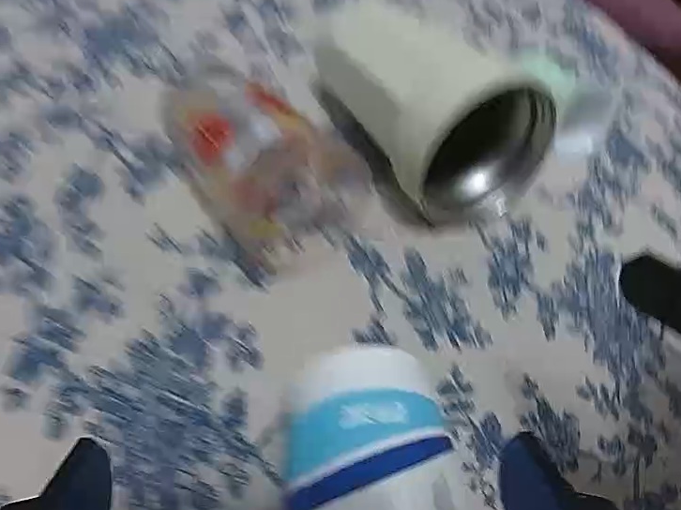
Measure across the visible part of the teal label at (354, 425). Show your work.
Physical size ≈ 4.9 cm
Edge pixels: (288, 450), (430, 398)
Apparent size = √((430 - 288)² + (450 - 398)²) = 151 px
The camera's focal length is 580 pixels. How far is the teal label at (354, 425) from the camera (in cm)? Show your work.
Distance = focal length · physical size / apparent size = 580 · 4.9 / 151 = 18.8 cm
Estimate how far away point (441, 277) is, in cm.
28.4
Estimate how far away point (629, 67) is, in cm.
50.2
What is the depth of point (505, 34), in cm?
48.6
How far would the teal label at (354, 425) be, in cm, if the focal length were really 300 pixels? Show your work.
Distance = focal length · physical size / apparent size = 300 · 4.9 / 151 = 9.7 cm
